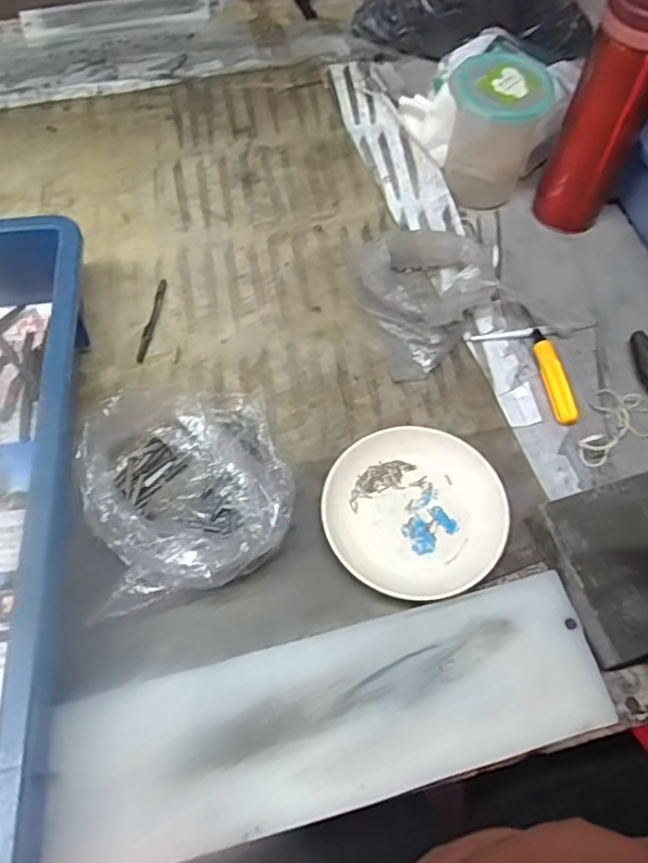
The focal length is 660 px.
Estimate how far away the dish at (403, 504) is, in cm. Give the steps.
Endpoints: (320, 516), (511, 516)
Real size ≈ 12.8 cm
Size in pixels = 511 − 320 = 191 px
Distance = focal length × real size / size in pixels = 660 × 12.8 / 191 = 44.2 cm
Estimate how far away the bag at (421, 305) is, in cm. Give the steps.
Endpoints: (368, 243), (428, 375)
Real size ≈ 11.5 cm
Size in pixels = √((428 − 368)² + (375 − 243)²) = 145 px
Distance = focal length × real size / size in pixels = 660 × 11.5 / 145 = 52.3 cm
